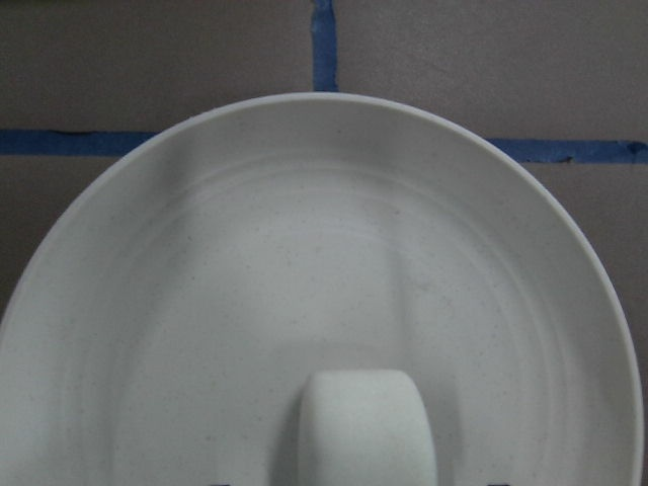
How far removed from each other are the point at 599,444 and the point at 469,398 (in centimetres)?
4.5

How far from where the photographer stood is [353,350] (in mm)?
173

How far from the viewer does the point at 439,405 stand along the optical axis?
17.2 cm

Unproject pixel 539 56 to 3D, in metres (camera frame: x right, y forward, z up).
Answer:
(0.091, 0.199, 0.080)

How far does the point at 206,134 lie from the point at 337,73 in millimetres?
65

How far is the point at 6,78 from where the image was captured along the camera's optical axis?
0.182m

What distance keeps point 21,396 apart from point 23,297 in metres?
0.033

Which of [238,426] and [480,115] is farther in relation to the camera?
[480,115]

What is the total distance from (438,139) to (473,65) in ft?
0.179

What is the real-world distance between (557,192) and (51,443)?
0.680 feet

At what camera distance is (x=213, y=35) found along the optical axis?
0.626ft

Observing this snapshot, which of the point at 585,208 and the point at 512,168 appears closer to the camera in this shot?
the point at 512,168

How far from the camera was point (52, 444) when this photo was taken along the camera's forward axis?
0.155 m

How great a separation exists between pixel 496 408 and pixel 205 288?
117 mm

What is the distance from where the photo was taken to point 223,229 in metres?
0.175

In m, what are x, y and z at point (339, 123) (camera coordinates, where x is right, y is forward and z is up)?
(0.005, 0.165, 0.043)

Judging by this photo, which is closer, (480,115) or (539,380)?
(539,380)

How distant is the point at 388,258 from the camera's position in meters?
0.180

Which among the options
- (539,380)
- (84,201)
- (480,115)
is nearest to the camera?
(84,201)

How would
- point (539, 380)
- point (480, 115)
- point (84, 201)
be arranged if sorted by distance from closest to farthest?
1. point (84, 201)
2. point (539, 380)
3. point (480, 115)

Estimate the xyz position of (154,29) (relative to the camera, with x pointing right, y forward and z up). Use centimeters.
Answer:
(-6.8, 18.9, 8.7)

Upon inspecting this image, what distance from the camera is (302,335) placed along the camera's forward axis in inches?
6.81

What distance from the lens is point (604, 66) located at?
0.201 m
